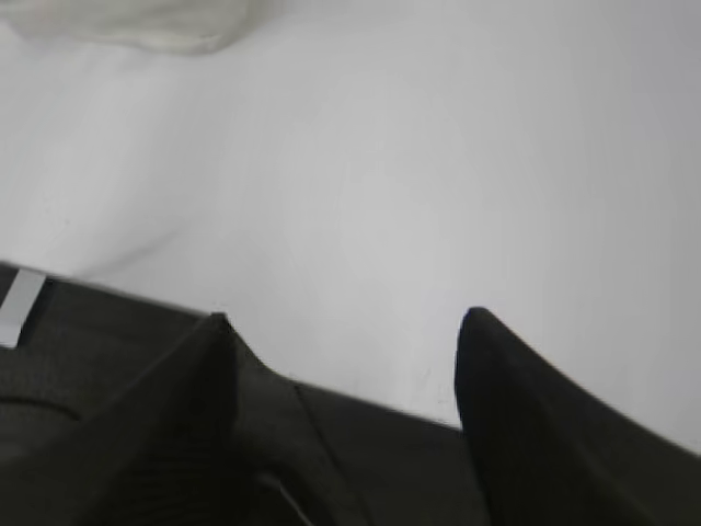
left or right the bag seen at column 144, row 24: left
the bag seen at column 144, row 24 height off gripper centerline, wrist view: 5.6 centimetres up
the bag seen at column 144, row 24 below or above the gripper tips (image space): above
